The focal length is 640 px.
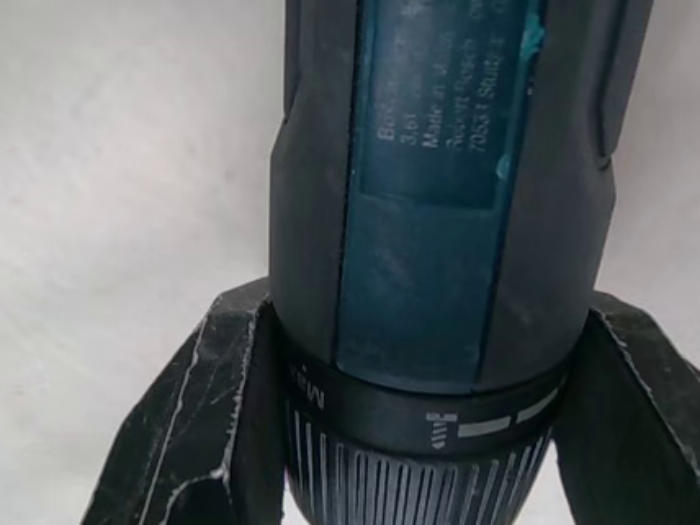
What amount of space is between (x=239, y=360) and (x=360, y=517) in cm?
2.6

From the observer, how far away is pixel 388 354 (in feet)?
0.220

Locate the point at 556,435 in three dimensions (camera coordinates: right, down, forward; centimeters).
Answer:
(2.9, 2.5, 9.2)

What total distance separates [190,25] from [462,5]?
0.045m

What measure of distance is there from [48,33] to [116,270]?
0.038m

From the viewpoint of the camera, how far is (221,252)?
0.102 meters

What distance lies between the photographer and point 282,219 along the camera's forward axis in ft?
0.228

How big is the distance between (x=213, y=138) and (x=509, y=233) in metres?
0.049

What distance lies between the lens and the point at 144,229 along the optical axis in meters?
0.102

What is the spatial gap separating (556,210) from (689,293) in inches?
2.05

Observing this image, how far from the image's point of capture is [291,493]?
0.091 m

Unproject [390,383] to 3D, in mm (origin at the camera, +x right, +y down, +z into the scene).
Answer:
(4, 13, 68)

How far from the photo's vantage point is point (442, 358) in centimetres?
6.6

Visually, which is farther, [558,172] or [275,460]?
[275,460]

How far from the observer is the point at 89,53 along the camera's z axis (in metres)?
0.087

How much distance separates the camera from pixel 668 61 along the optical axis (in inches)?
3.13

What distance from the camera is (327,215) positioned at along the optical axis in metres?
0.064

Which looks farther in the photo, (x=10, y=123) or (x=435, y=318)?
(x=10, y=123)

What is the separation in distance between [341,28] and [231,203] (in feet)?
0.151

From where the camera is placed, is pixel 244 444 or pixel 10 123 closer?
pixel 244 444

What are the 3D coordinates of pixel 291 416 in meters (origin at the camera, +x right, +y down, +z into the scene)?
(-0.007, 0.019, 0.080)
